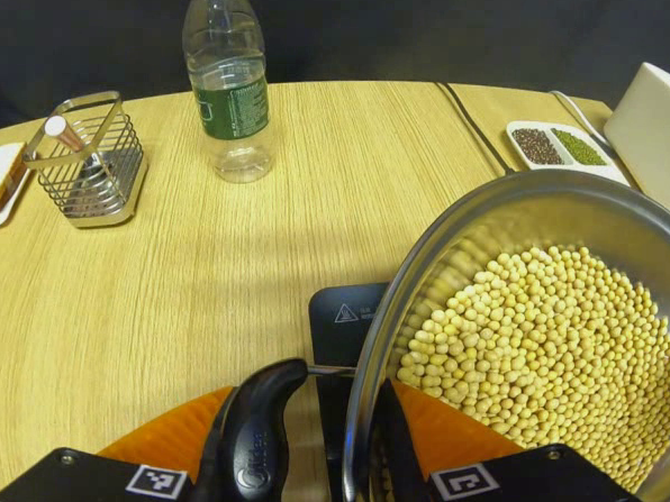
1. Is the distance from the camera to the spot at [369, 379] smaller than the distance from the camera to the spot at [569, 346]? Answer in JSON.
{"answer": true}
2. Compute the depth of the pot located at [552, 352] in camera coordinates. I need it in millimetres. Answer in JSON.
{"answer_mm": 171}
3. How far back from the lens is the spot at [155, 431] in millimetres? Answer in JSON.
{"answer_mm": 91}
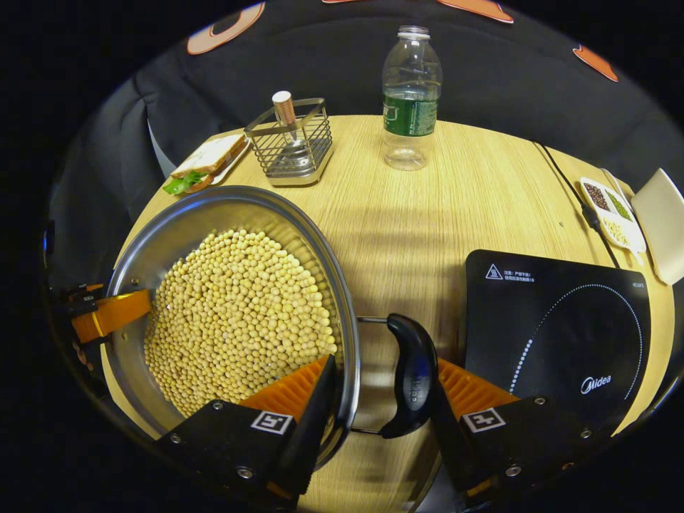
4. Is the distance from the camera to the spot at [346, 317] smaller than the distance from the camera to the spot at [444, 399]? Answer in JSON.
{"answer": false}
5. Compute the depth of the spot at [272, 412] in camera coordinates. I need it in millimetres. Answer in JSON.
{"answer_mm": 70}
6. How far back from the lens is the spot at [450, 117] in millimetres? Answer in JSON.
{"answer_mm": 343}
